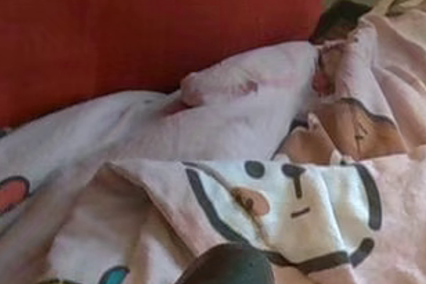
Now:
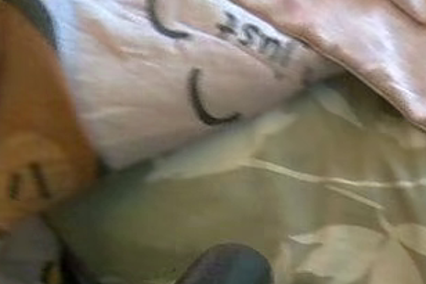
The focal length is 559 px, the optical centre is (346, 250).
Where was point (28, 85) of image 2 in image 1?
out of view
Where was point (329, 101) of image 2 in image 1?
out of view
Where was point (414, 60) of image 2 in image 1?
out of view
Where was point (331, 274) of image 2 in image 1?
out of view
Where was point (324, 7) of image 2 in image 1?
out of view
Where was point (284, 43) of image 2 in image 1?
out of view
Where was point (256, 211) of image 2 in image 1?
out of view
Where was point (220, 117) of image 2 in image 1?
out of view
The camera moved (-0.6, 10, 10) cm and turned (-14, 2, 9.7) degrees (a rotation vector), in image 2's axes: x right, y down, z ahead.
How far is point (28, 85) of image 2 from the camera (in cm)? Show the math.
In image 1: out of view, so can't triangulate
Depth by eye: about 24.3 cm
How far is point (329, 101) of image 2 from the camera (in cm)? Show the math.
In image 1: out of view, so can't triangulate
Depth by eye: about 28.9 cm
